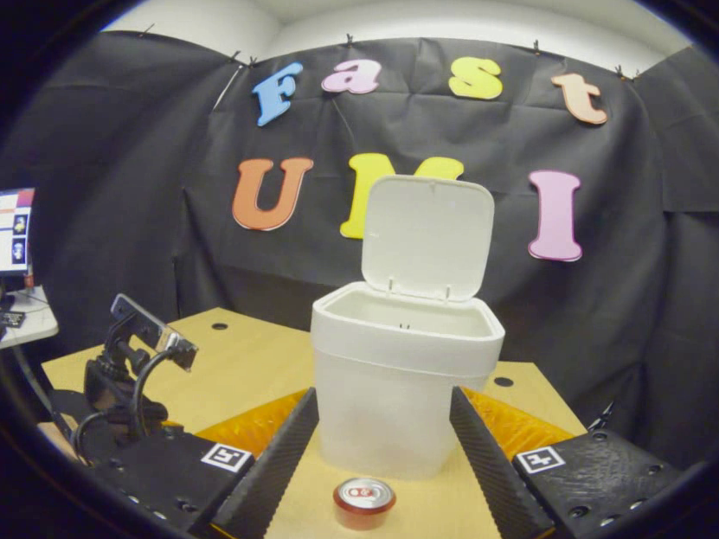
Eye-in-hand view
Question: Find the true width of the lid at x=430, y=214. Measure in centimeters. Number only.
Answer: 19

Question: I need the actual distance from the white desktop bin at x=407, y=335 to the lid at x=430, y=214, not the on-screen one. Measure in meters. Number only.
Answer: 0.23

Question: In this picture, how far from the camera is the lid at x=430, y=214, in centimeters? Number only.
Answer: 40

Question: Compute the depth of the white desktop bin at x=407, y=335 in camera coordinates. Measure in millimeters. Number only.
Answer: 243

